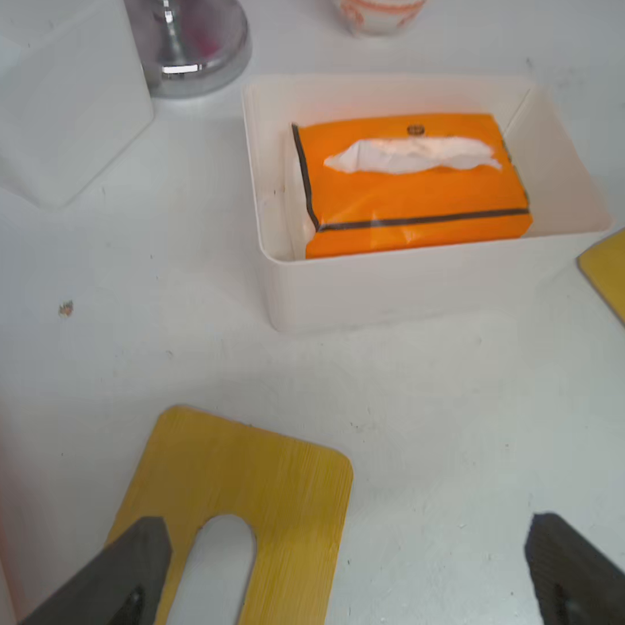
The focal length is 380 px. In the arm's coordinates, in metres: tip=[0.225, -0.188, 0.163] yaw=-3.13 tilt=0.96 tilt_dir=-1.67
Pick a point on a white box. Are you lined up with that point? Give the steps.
White box: pixel (371, 287)
Spot straight below the gripper: (293, 523)
Offset right in the picture ≈ 0.040 m
Offset up in the picture ≈ 0.121 m
Picture right, in the arm's axes = (cos(yaw), sin(yaw)) = (cos(-3.13), sin(-3.13)) = (-1.000, -0.012)
Picture up, in the arm's axes = (-sin(yaw), cos(yaw)) = (0.012, -1.000)
Move = offset right · picture right + offset up · picture up = 0.040 · (-1.000, -0.012) + 0.121 · (0.012, -1.000) = (-0.039, -0.121) m
New position = tip + move = (0.225, -0.188) + (-0.039, -0.121) = (0.186, -0.309) m
Distance to move = √((-0.039)² + (-0.121)²) = 0.127 m
Lined up (within 0.02 m)? 0.127 ≥ 0.02, so no
